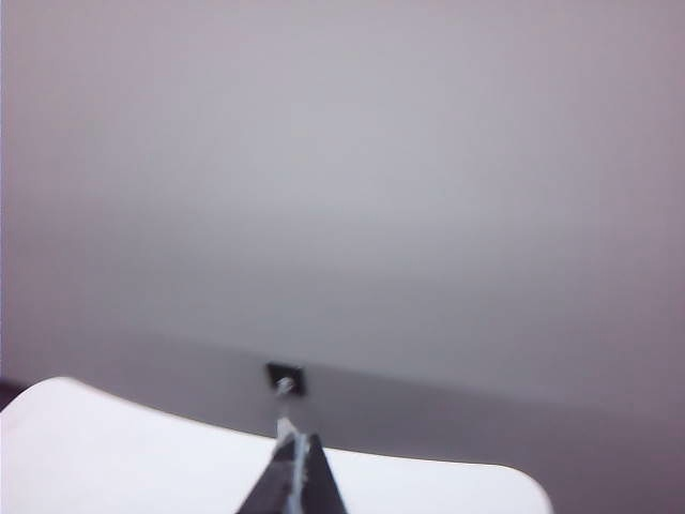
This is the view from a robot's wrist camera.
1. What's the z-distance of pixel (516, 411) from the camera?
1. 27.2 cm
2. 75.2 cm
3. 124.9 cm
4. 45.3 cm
2.
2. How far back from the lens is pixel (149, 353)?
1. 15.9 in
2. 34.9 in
2.
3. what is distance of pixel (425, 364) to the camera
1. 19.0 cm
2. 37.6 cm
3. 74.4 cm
3.
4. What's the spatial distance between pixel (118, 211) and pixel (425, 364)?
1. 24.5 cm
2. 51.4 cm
2.
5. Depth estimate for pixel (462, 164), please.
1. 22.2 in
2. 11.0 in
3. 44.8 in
1.
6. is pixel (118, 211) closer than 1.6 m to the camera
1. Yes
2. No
1.
